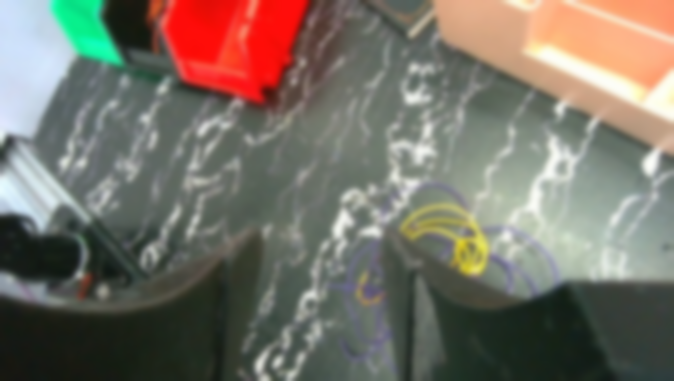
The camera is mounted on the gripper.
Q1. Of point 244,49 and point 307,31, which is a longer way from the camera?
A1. point 307,31

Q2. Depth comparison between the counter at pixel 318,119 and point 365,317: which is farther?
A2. the counter at pixel 318,119

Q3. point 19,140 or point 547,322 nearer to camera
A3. point 547,322

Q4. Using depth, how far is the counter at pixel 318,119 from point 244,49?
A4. approximately 9.5 cm

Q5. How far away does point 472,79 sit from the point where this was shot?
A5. approximately 29.8 cm

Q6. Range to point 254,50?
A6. approximately 32.6 cm

